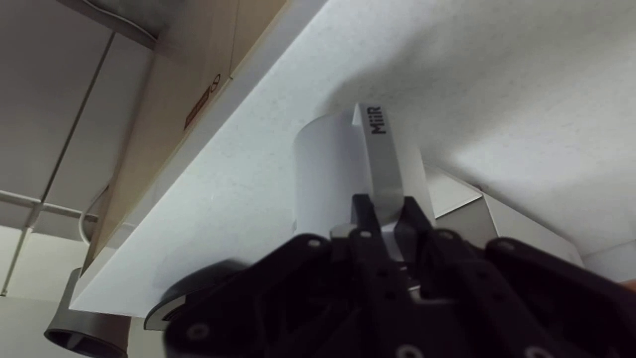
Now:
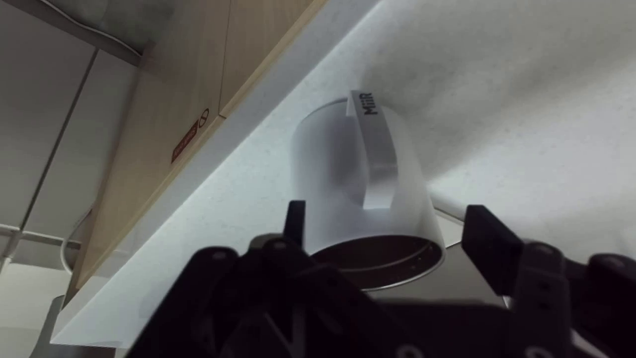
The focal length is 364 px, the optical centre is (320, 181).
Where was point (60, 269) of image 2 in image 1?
[79, 240]
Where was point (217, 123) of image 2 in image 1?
[227, 84]
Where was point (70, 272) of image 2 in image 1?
[88, 243]
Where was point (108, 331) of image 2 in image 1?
[123, 298]
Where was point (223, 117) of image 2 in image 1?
[232, 79]
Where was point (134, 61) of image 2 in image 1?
[150, 44]
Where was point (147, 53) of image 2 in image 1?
[162, 37]
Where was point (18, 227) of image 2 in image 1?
[39, 200]
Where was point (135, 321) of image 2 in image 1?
[149, 288]
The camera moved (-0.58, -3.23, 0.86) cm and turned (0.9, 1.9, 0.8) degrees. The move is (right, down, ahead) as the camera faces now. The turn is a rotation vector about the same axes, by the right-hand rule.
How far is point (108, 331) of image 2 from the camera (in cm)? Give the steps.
Match in image 1: (123, 298)
Lens distortion: small
Corrected for the turn = (123, 298) rotated by (-0.9, -1.9, -0.8) degrees = (108, 310)
Disparity in y = 310 − 331 = -21 px
Pixels from centre = 310 − 181 = 129 px
Depth = (focal length × move down − pixels from centre × move ahead) / disparity = (364 × (-3.23) − 129 × 0.86) / (-21) = (-1175.72 − 110.94) / (-21) = -1286.66 / (-21) = 61.3 cm
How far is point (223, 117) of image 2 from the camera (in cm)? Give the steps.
Match in image 1: (232, 79)
Lens distortion: small
Corrected for the turn = (232, 79) rotated by (-0.9, -1.9, -0.8) degrees = (218, 86)
Disparity in y = 86 − 117 = -31 px
Pixels from centre = 86 − 181 = -95 px
Depth = (focal length × move down − pixels from centre × move ahead) / disparity = (364 × (-3.23) − (-95) × 0.86) / (-31) = (-1175.72 − (-81.7)) / (-31) = -1094.02 / (-31) = 35.3 cm
